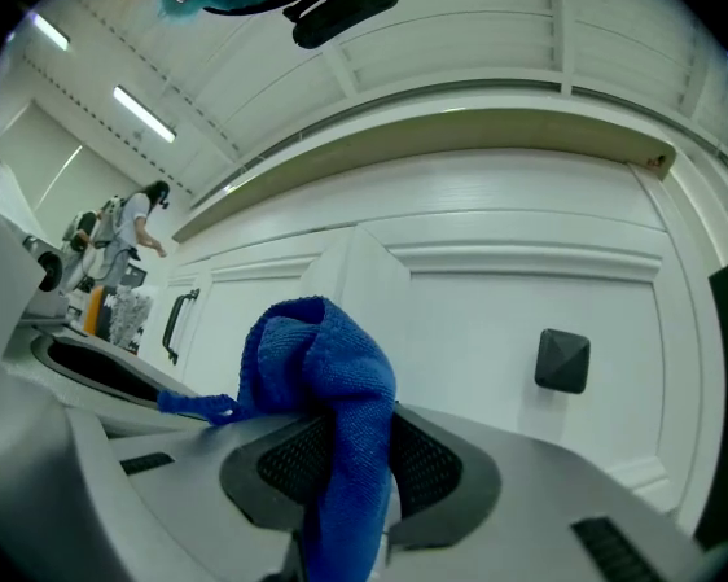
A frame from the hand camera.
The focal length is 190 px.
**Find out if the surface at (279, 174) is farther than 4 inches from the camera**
yes

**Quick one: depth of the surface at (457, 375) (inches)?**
4.0 inches

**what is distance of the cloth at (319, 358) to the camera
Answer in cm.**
7.9 centimetres

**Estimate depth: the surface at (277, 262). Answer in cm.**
20.0 centimetres

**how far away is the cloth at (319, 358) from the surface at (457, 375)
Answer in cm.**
7.9 centimetres

